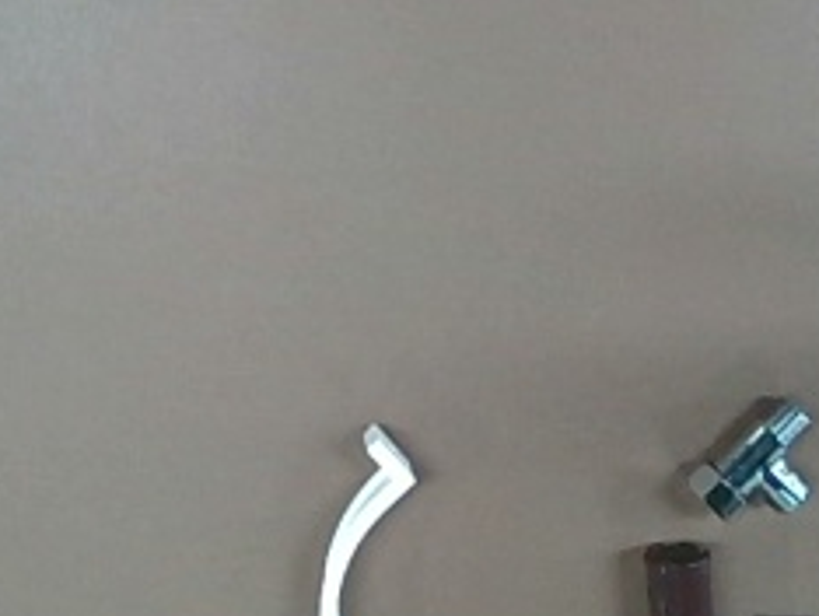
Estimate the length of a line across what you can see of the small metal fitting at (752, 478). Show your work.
Actual size: about 5.8 cm
Edge pixels: (717, 514), (811, 420)
Size in pixels = sqrt((811 - 717)^2 + (514 - 420)^2) = 133 px
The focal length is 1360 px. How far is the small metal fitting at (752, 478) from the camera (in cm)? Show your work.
Depth = focal length * actual size / size in pixels = 1360 * 5.8 / 133 = 59.3 cm
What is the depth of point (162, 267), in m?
0.598
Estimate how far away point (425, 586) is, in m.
0.609
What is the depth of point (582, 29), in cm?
59.5
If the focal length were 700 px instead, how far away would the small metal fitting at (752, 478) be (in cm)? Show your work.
Depth = focal length * actual size / size in pixels = 700 * 5.8 / 133 = 30.5 cm
